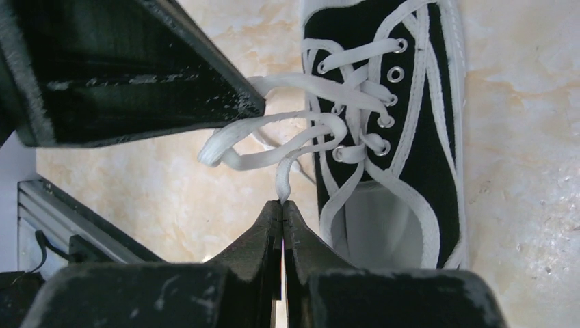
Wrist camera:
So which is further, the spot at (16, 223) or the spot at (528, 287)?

the spot at (16, 223)

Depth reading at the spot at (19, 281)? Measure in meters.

0.323 meters

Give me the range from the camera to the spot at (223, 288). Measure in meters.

0.034 meters

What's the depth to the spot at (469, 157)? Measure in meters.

0.188 meters

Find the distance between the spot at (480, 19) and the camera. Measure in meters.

0.177 meters

